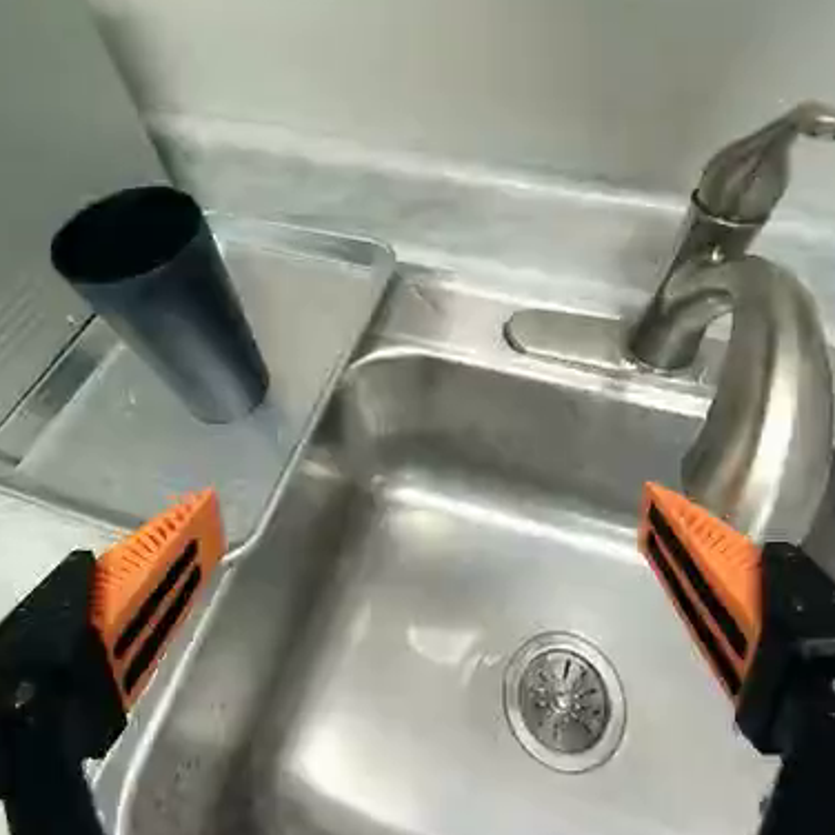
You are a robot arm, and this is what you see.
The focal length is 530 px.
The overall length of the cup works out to 176 mm.
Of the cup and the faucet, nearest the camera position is the faucet.
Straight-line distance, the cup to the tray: 241 mm.
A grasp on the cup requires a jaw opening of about 81 mm.
